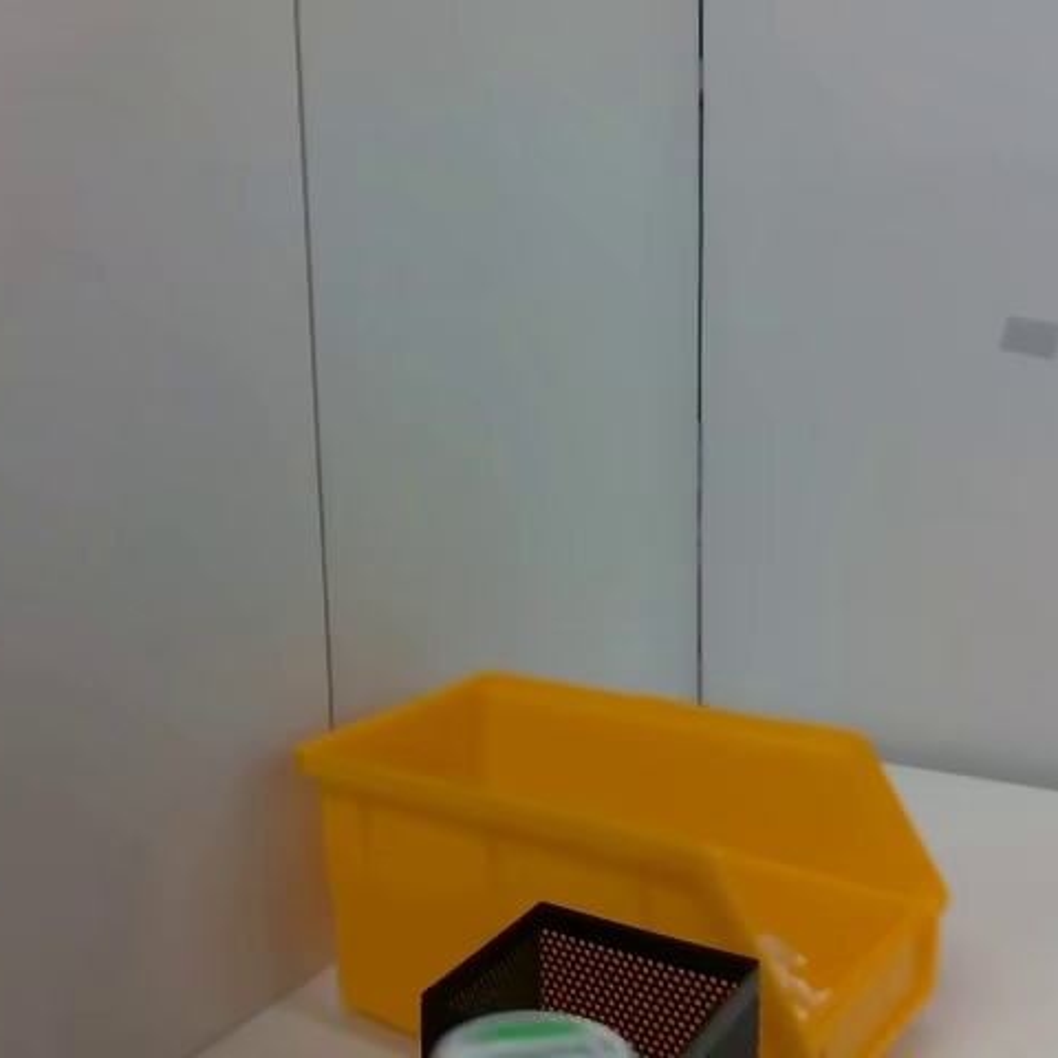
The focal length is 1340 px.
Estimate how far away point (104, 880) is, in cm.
51.2
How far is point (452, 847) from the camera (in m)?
0.515
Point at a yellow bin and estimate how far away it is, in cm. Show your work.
Location: (750, 836)
Endpoints: (327, 843), (944, 889)
Apparent span = sqrt((944 - 327)**2 + (889 - 843)**2) = 619 px
Physical span ~ 24.2 cm
Distance from the camera = focal length * physical span / apparent span = 1340 * 24.2 / 619 = 52.4 cm
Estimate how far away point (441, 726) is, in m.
0.624
